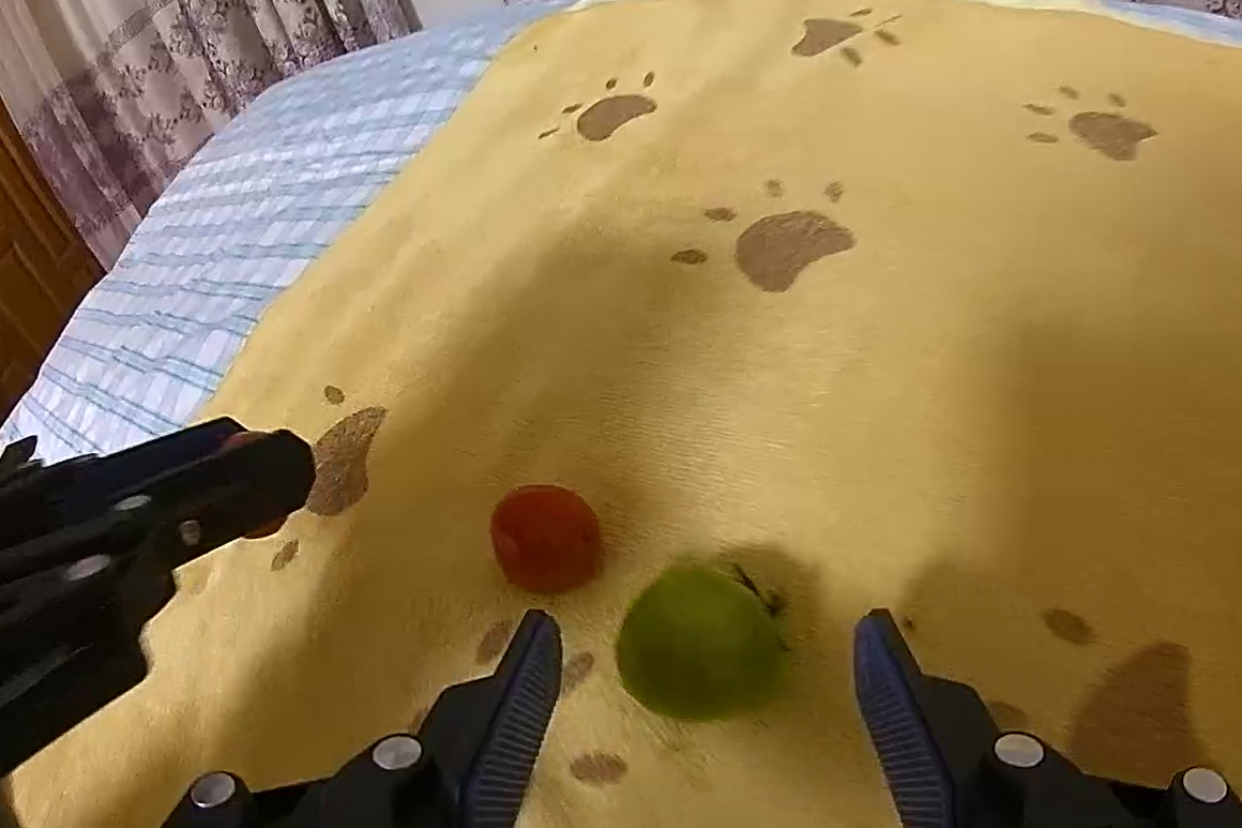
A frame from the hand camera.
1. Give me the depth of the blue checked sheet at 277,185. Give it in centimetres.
Depth: 40.1 cm.
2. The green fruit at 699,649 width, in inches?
It measures about 1.4 in.
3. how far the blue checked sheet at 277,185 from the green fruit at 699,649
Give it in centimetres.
Around 49.6 cm.
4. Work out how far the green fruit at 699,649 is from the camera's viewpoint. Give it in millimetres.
Roughly 127 mm.
